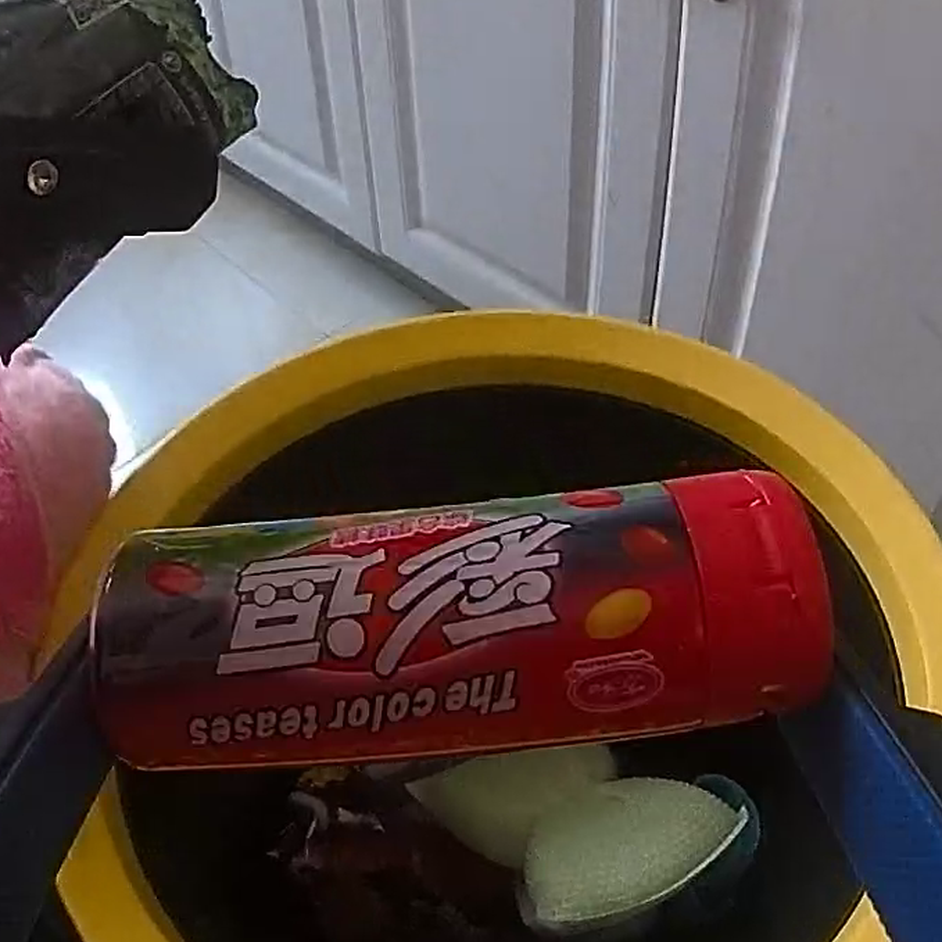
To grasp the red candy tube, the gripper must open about 31 millimetres.
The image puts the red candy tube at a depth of 95 millimetres.
